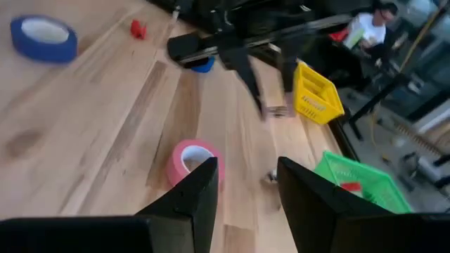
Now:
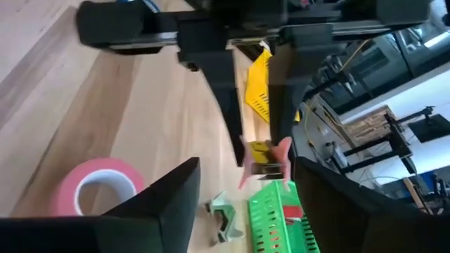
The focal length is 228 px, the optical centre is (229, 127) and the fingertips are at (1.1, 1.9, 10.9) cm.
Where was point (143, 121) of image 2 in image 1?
[212, 122]
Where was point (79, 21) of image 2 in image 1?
[168, 47]
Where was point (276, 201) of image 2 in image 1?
[331, 177]
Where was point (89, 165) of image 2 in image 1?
[184, 142]
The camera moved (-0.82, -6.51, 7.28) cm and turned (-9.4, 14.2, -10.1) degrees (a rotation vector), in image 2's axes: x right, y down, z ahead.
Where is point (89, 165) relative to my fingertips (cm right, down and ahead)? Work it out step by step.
Match in image 1: (184, 142)
Lens distortion: small
With the camera's turn undone = (184, 142) rotated by (9.4, -14.2, 10.1) degrees = (122, 90)
Parallax in y = 90 - 165 = -75 px
Pixels from centre = 90 - 127 = -37 px
Depth = (focal length * move down - pixels from centre * move ahead) / parallax = (228 * (-6.51) - (-37) * 7.28) / (-75) = (-1484.28 - (-269.36)) / (-75) = -1214.92 / (-75) = 16.2 cm
Right of the camera = (x - centre x) * depth / focal length = (89 - 229) * 16.2 / 228 = -9.9 cm
Down from the camera = (y - centre y) * depth / focal length = (165 - 127) * 16.2 / 228 = 2.7 cm
Offset = (right, down, depth) - fingertips = (-9.9, 2.7, 16.2) - (1.1, 1.9, 10.9) = (-11.0, 0.8, 5.3) cm
Between the fingers? no
